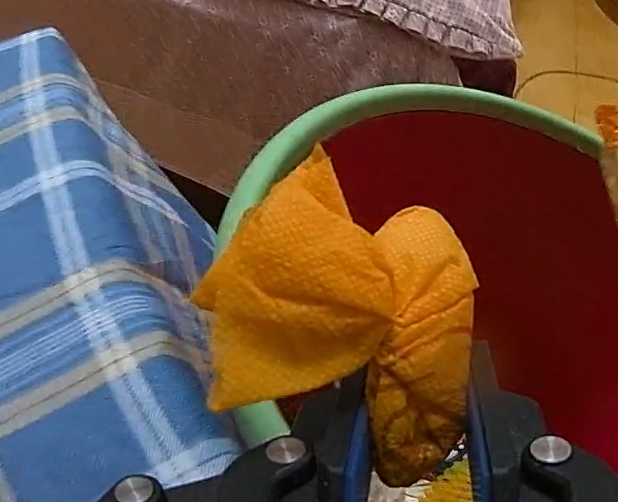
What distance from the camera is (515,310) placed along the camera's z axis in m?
0.339

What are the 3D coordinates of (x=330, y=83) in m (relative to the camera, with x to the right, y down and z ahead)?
(0.021, -0.196, 0.580)

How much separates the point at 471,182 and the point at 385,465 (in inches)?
8.55

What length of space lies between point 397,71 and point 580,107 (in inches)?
41.28

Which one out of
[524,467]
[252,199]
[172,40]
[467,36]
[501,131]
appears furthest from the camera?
[172,40]

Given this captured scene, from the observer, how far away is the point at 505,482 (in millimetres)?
69

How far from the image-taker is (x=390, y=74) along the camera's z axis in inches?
22.01

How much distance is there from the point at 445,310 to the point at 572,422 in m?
0.273

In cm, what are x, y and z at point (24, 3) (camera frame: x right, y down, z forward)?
(-49.2, -37.8, 66.7)

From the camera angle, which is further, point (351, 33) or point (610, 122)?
point (351, 33)

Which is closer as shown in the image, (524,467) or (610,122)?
(524,467)

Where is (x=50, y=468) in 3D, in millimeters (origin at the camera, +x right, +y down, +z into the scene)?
(-94, 74, 150)

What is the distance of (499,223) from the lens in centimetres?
29.9

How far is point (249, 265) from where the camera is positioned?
0.084m

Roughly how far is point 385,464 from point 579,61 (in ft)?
5.947

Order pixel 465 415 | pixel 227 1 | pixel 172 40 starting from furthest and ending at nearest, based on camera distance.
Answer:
pixel 172 40 → pixel 227 1 → pixel 465 415

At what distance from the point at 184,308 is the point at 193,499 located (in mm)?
158

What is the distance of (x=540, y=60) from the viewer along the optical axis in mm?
1446

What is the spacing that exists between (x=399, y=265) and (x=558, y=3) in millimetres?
2234

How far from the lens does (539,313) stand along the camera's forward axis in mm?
323

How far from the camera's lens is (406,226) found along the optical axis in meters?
0.112

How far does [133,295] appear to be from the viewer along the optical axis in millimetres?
194

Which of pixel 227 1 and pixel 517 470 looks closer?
pixel 517 470
